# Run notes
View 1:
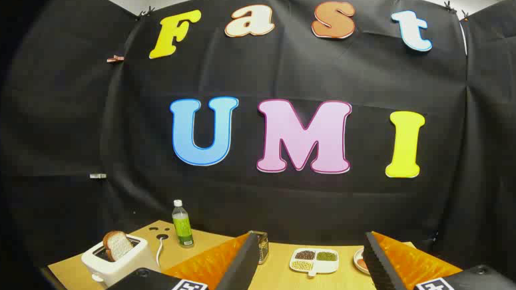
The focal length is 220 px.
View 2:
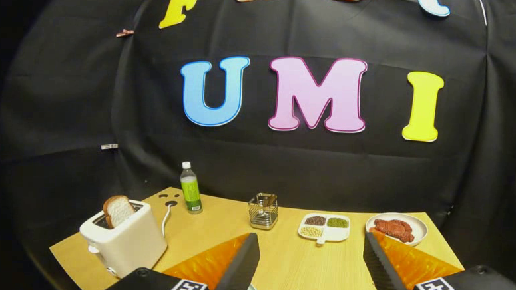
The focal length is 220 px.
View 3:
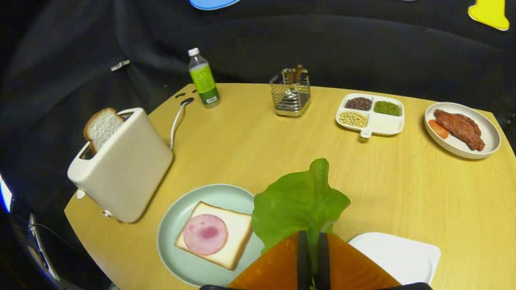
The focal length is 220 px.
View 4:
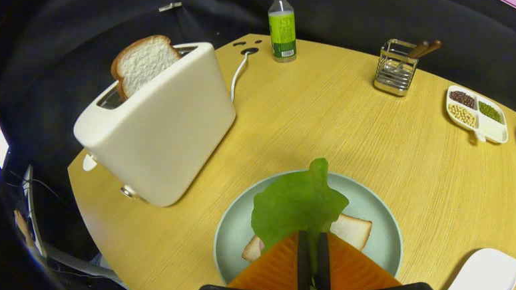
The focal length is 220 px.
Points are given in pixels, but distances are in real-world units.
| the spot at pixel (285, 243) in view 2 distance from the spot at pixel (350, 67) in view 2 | 71 centimeters. |
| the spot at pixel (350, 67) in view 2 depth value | 69 centimeters. |
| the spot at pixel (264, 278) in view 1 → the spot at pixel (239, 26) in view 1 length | 115 centimeters. |
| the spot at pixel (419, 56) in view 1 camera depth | 70 centimeters. |
